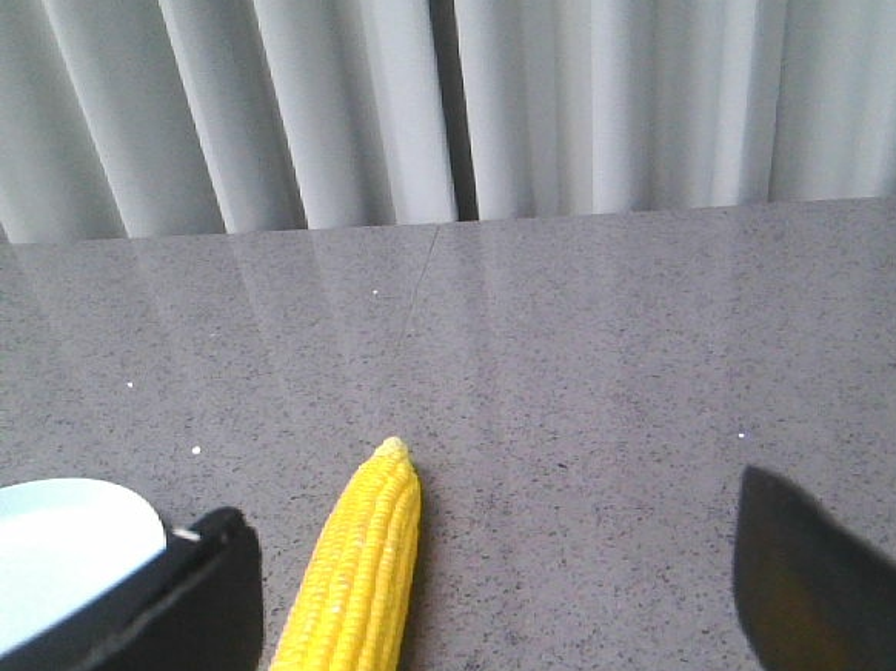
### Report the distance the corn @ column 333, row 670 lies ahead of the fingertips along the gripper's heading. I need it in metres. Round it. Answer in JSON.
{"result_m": 0.13}

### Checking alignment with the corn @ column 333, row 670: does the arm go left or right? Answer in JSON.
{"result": "left"}

